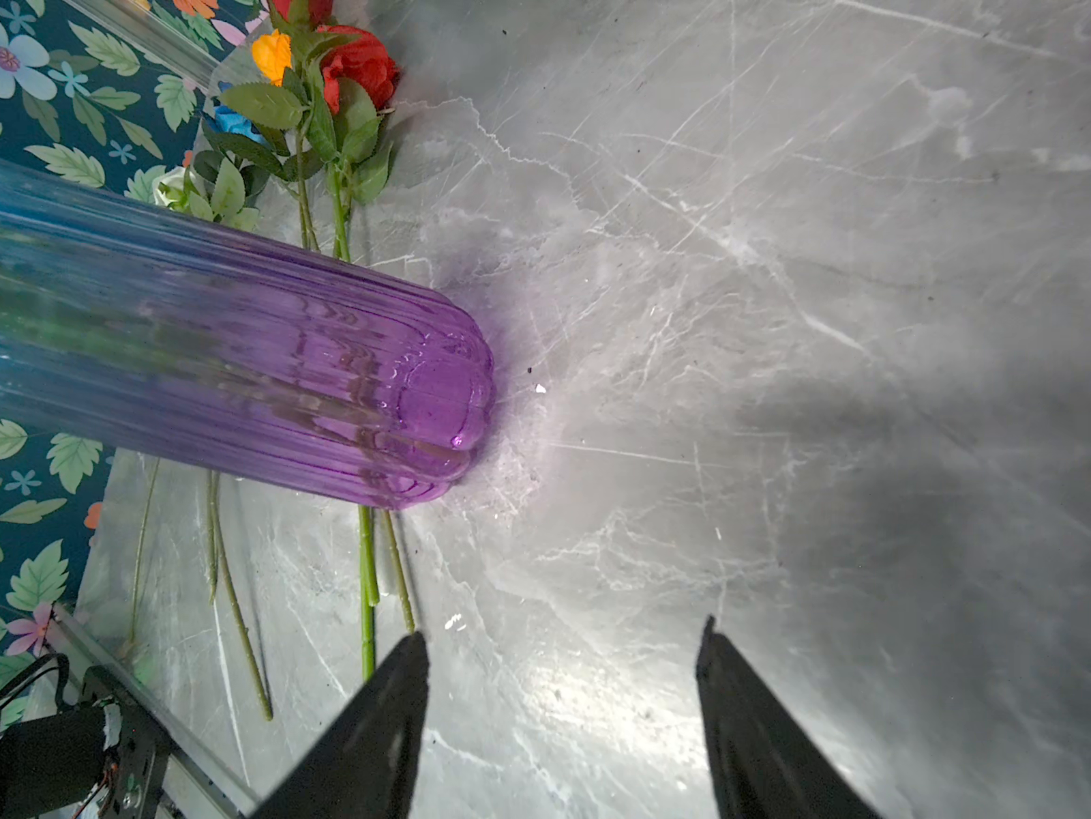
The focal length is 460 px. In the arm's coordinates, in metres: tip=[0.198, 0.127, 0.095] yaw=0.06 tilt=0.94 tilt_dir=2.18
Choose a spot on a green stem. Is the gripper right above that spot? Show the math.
Green stem: at (403, 590)
Where the gripper would land: (693, 609)
Error right in the image ≈ -0.153 m
Error up in the image ≈ -0.001 m
Image right, in the arm's axes = (cos(yaw), sin(yaw)) = (cos(0.06), sin(0.06)) = (0.998, 0.060)
Image up, in the arm's axes = (-sin(yaw), cos(yaw)) = (-0.060, 0.998)
Move = error right * image right + error up * image up = -0.153 * (0.998, 0.060) + (-0.001) * (-0.060, 0.998) = (-0.153, -0.010) m
Target = tip + move = (0.198, 0.127) + (-0.153, -0.010) = (0.045, 0.117) m
Distance to move = sqrt((-0.153)^2 + (-0.010)^2) = 0.153 m
Lined up (within 0.02 m)? 0.153 >= 0.02, so no
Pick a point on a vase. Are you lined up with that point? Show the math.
Vase: at (80, 311)
Where the gripper would land: (693, 609)
Error right in the image ≈ -0.134 m
Error up in the image ≈ 0.086 m
Image right, in the arm's axes = (cos(yaw), sin(yaw)) = (cos(0.06), sin(0.06)) = (0.998, 0.060)
Image up, in the arm's axes = (-sin(yaw), cos(yaw)) = (-0.060, 0.998)
Move = error right * image right + error up * image up = -0.134 * (0.998, 0.060) + 0.086 * (-0.060, 0.998) = (-0.139, 0.078) m
Target = tip + move = (0.198, 0.127) + (-0.139, 0.078) = (0.059, 0.205) m
Distance to move = sqrt((-0.139)^2 + 0.078^2) = 0.159 m
Lined up (within 0.02 m)? 0.159 >= 0.02, so no
